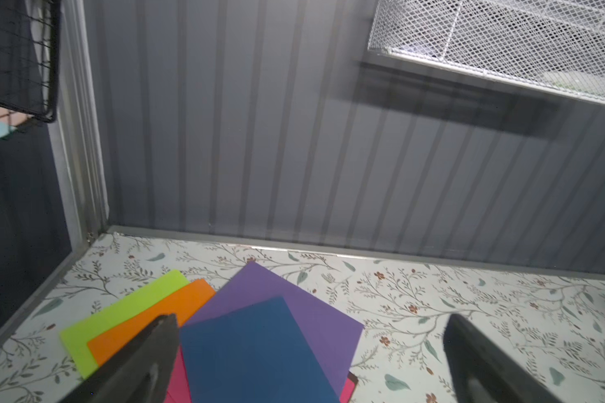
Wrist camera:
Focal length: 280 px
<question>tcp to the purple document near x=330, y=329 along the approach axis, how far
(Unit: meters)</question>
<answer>0.200 m</answer>
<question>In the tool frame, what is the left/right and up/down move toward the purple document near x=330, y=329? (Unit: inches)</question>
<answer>1.4 in to the right, then 11.4 in down</answer>
